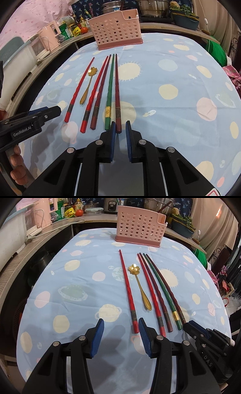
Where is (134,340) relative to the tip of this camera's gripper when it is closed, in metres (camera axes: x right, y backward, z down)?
(0.022, -0.003, 0.035)

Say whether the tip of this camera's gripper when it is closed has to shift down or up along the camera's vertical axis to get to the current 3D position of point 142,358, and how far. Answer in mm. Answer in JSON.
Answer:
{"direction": "down", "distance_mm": 62}

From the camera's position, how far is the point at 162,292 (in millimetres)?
191

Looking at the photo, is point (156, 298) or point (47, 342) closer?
point (47, 342)

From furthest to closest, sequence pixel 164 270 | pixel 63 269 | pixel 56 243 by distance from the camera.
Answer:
pixel 56 243 > pixel 164 270 > pixel 63 269

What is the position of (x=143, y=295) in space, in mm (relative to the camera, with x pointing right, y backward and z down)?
(45, -180, -2)

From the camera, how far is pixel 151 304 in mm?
172

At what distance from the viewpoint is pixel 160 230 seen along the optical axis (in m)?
0.257

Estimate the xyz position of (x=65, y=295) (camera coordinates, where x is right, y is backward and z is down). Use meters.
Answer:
(-0.112, -0.163, -0.001)

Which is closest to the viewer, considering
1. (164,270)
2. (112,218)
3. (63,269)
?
(63,269)

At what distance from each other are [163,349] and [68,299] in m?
0.172

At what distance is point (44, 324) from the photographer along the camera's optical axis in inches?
4.86

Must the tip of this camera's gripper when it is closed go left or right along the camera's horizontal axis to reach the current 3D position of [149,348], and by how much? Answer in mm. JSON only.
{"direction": "right", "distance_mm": 25}

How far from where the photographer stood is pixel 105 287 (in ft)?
0.600

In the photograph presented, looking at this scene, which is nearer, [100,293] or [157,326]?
[157,326]

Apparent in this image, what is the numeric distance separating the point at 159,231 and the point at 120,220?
14.7 centimetres

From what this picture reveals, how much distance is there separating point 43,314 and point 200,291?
1.353 ft

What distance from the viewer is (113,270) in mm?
213

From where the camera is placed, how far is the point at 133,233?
0.900 ft

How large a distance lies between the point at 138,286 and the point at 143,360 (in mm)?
141

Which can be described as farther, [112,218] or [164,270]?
[112,218]

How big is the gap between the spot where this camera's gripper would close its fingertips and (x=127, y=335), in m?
0.030

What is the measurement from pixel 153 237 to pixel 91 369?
1.358 feet

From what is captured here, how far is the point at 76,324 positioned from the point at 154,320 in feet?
0.442

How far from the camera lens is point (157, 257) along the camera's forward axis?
10.52 inches

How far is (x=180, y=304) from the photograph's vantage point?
0.584 ft

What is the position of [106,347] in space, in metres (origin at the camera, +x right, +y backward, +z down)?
(-0.021, -0.123, 0.078)
